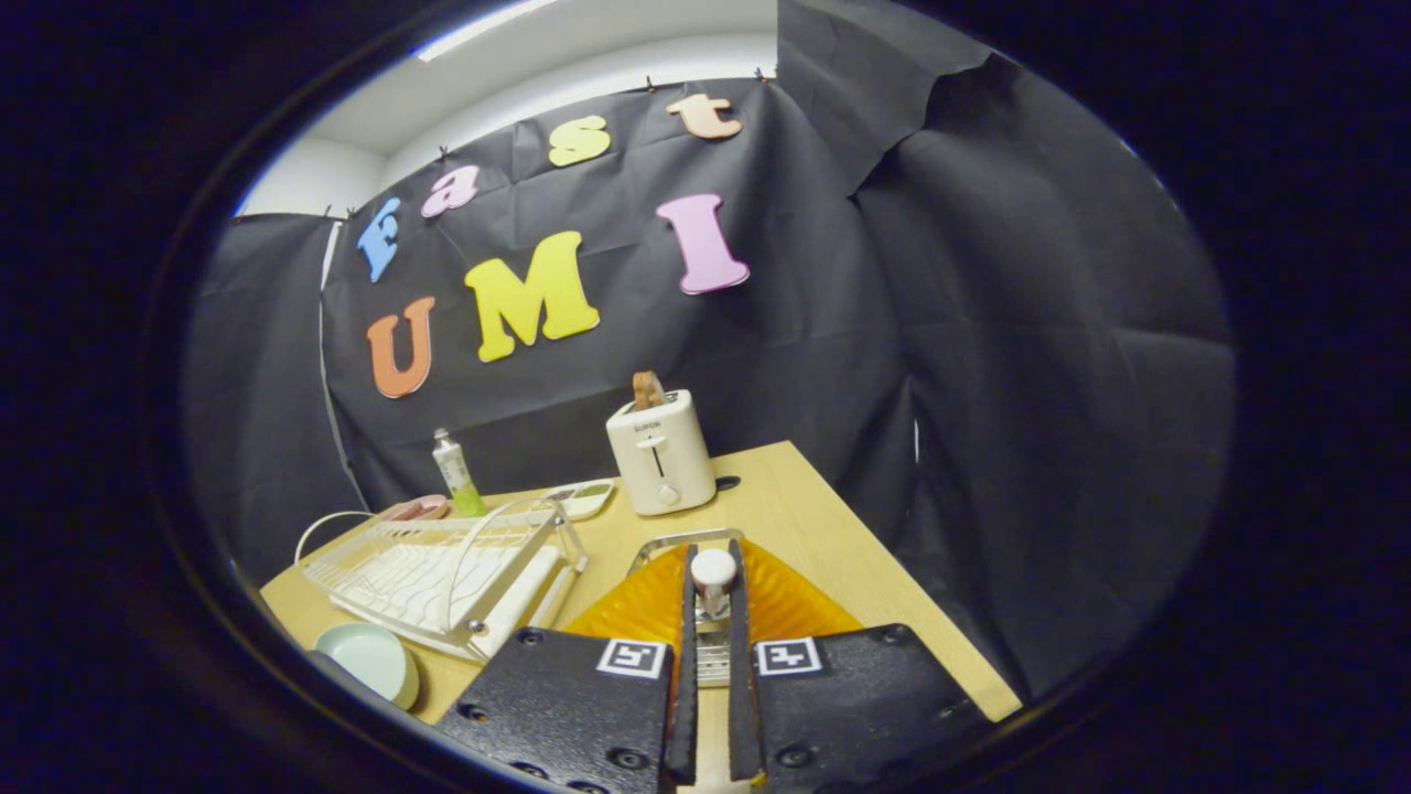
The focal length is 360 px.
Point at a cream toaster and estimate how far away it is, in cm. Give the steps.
Pixel: (661, 452)
Edges: (617, 466), (703, 441)
Span in the image = sqrt((703 - 617)**2 + (466 - 441)**2) = 90 px
Real span ~ 12.0 cm
Distance = focal length * real span / span in the image = 360 * 12.0 / 90 = 48.0 cm
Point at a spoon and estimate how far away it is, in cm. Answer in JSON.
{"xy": [712, 571], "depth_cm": 10.7}
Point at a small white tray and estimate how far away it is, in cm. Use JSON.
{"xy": [582, 497], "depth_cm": 56.2}
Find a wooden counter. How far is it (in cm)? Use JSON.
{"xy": [816, 529], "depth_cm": 33.2}
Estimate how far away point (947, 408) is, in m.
0.63
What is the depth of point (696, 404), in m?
0.78
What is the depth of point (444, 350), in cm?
71.3
